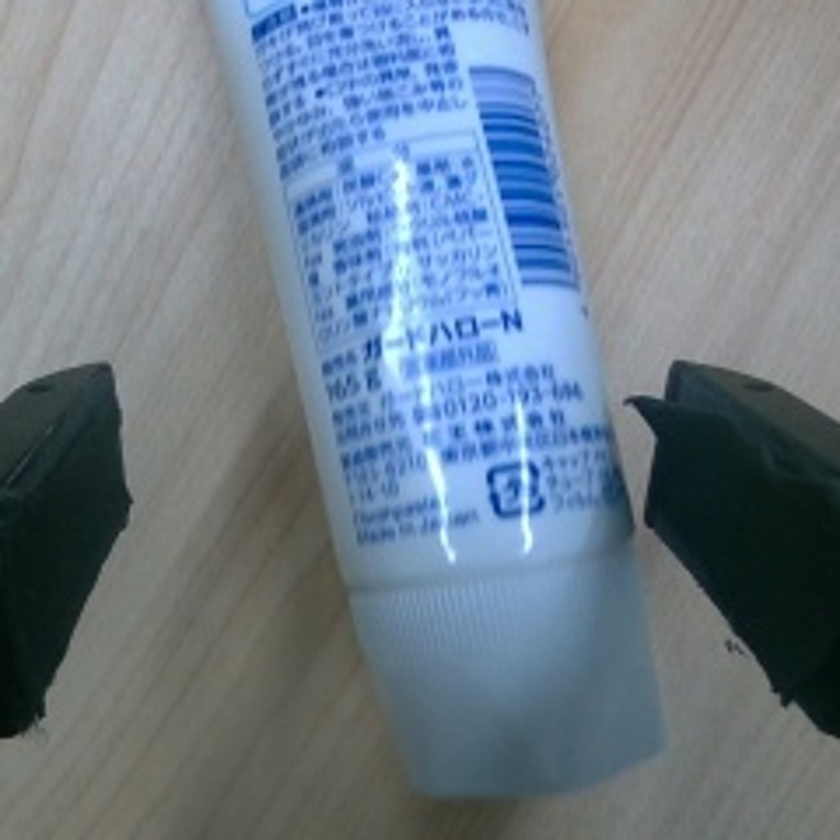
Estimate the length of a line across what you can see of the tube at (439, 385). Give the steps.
Real size ~ 3.7 cm
Endpoints: (309, 412), (597, 354)
Size in the image = sqrt((597 - 309)**2 + (412 - 354)**2) = 294 px
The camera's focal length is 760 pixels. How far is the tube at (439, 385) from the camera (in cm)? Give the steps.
Distance = focal length * real size / size in the image = 760 * 3.7 / 294 = 9.6 cm
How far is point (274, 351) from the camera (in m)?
0.128
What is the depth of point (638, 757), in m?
0.092
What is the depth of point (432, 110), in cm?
9.8
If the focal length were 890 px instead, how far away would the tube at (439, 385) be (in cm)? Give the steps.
Distance = focal length * real size / size in the image = 890 * 3.7 / 294 = 11.2 cm
